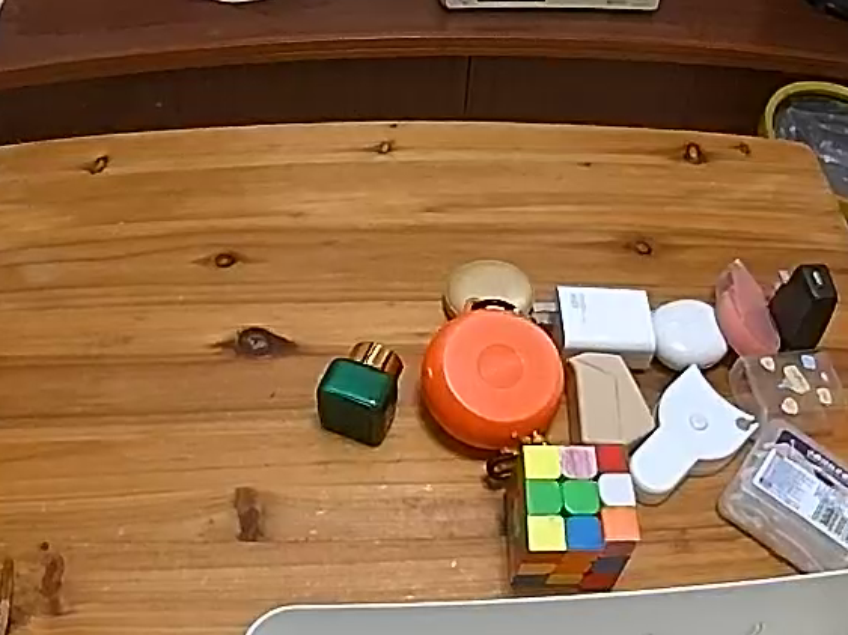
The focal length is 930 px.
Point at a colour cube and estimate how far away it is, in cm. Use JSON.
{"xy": [574, 516], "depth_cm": 42.0}
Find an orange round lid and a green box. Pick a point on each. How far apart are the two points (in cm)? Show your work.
Orange round lid: pixel (491, 381), depth ≈ 47.4 cm
Green box: pixel (360, 396), depth ≈ 47.3 cm
Gap across the image ≈ 6.8 cm
Depth gap = 47.4 - 47.3 = 0.1 cm
Total distance = sqrt(gap across the image^2 + depth gap^2) = sqrt(6.8^2 + 0.1^2) = 6.8 cm
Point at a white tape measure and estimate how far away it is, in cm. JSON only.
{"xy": [687, 437], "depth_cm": 48.4}
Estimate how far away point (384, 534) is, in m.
0.474
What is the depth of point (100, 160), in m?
0.614
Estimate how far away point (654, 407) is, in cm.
50.9
